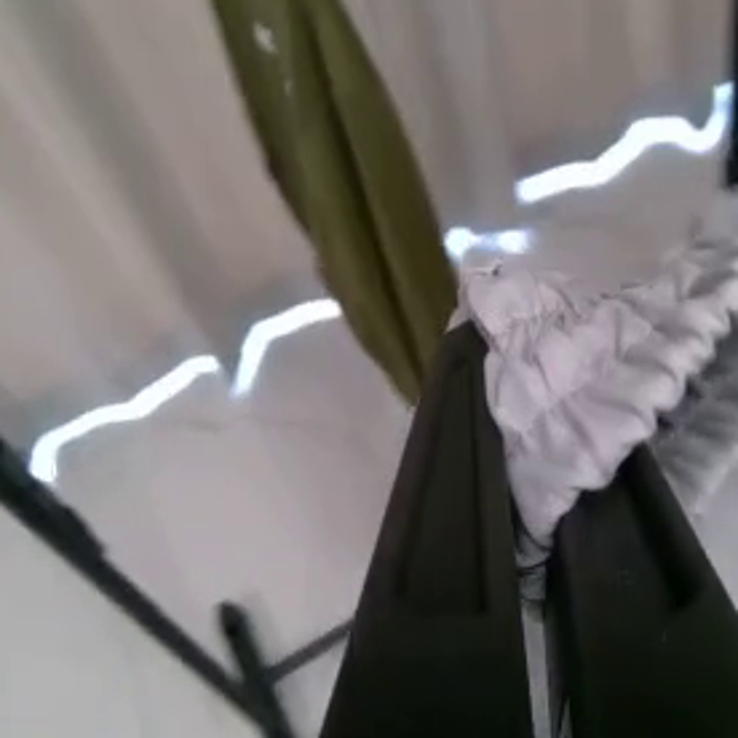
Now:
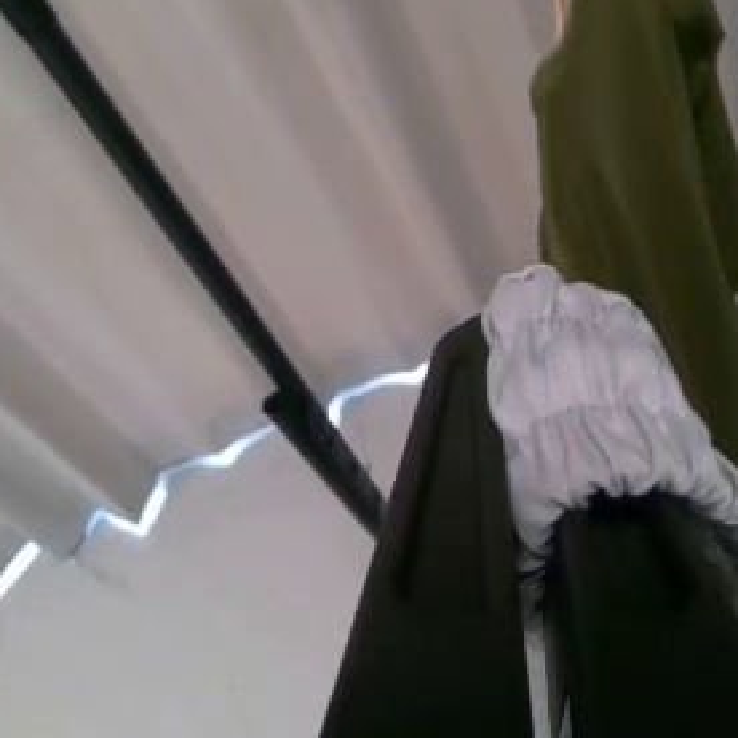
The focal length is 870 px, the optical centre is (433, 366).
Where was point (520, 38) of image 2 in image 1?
[206, 27]
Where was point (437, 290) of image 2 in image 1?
[149, 309]
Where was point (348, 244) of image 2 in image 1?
[38, 260]
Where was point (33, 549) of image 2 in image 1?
out of view
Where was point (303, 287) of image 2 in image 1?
out of view
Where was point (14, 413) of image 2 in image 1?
out of view
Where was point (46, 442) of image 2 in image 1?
out of view
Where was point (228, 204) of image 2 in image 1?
out of view
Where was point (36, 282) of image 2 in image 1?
out of view
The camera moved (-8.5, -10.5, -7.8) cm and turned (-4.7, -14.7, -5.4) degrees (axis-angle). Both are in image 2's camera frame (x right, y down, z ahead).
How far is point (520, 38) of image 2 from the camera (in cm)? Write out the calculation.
Same point in image 1: (206, 27)
Lens distortion: small
With the camera's turn undone = (206, 27) rotated by (4.7, 14.7, 5.4) degrees = (466, -57)
Parallax in y = -57 − 38 = -95 px
Pixels from centre = -57 − 366 = -423 px
Depth = (focal length × move down − pixels from centre × move ahead) ÷ parallax = (870 × (-10.5) − (-423) × (-7.8)) ÷ (-95) = (-9135 − 3299.4) ÷ (-95) = -12434.4 ÷ (-95) = 130.9 cm
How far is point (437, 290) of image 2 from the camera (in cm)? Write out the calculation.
Same point in image 1: (149, 309)
Lens distortion: small
With the camera's turn undone = (149, 309) rotated by (4.7, 14.7, 5.4) degrees = (389, 226)
Parallax in y = 226 − 290 = -64 px
Pixels from centre = 226 − 366 = -140 px
Depth = (focal length × move down − pixels from centre × move ahead) ÷ parallax = (870 × (-10.5) − (-140) × (-7.8)) ÷ (-64) = (-9135 − 1092) ÷ (-64) = -10227 ÷ (-64) = 159.8 cm
